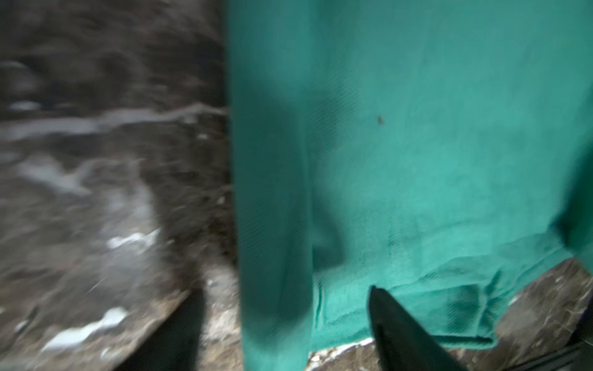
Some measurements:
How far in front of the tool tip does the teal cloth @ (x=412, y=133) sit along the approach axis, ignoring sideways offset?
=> That'd be 1.5in.
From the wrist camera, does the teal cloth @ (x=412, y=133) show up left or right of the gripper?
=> My answer: right.
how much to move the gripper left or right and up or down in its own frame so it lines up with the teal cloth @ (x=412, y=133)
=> Go 2.3in to the right and 2.4in up.
